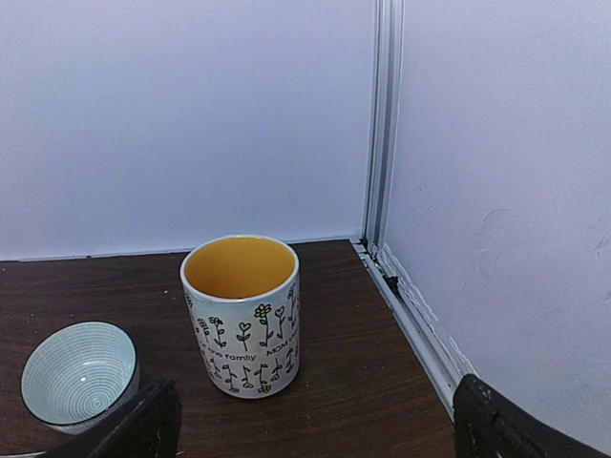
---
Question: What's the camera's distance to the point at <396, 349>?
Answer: Roughly 12.1 inches from the viewpoint.

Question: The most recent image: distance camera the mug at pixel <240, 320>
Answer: I'd say 8.0 inches.

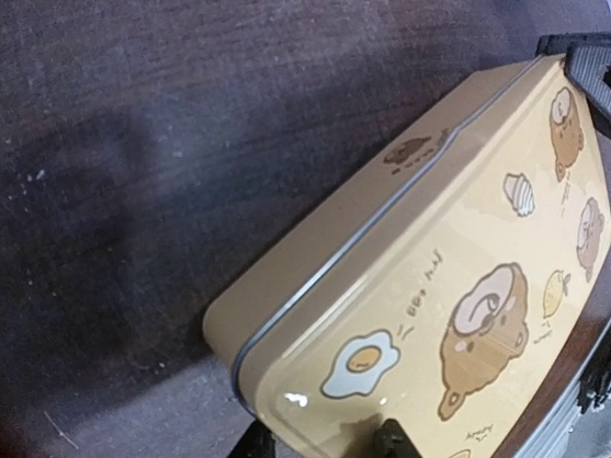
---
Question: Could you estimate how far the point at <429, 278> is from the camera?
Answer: Estimated at 3.6 inches.

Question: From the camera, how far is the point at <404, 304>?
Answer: Estimated at 3.5 inches.

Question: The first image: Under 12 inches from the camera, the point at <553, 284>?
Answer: yes

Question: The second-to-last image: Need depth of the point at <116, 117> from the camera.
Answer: It's about 15.4 inches away.

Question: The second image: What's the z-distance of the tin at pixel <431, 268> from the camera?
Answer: Maybe 3.6 inches.

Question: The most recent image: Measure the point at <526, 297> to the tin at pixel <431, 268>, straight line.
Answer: I'd say 2.3 inches.

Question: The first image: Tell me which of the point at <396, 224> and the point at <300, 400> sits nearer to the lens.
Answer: The point at <300, 400>.

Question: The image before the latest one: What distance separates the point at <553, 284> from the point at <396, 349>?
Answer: That's roughly 6.6 inches.

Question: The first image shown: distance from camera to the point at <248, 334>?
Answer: 8.2 inches from the camera.

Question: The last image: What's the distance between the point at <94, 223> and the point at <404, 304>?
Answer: Roughly 3.5 inches in a straight line.

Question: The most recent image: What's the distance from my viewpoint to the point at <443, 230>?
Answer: The point at <443, 230> sits about 3.6 inches away.

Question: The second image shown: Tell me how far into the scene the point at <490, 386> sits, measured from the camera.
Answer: I'd say 4.5 inches.

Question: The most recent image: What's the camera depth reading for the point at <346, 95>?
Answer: Somewhere near 5.3 inches.

